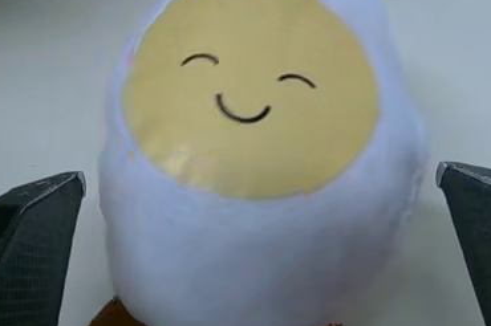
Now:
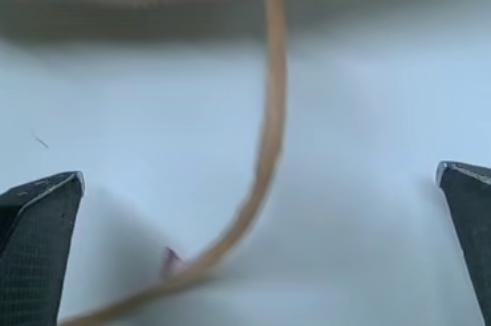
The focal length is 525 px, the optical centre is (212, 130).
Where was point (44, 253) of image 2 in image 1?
on the gripper
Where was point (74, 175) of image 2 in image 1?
on the gripper
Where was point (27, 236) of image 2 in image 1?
on the gripper
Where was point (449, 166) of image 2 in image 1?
on the gripper
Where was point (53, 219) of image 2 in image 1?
on the gripper
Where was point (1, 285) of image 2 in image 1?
on the gripper
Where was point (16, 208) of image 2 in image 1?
on the gripper
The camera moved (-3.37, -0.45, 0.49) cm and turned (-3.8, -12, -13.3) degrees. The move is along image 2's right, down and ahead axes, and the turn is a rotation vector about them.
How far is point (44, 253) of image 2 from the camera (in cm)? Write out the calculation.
Same point in image 1: it moves with the camera, so can't triangulate
Depth by eye ≈ 8.2 cm
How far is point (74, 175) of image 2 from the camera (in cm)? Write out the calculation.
Same point in image 1: it moves with the camera, so can't triangulate
Depth by eye ≈ 9.8 cm
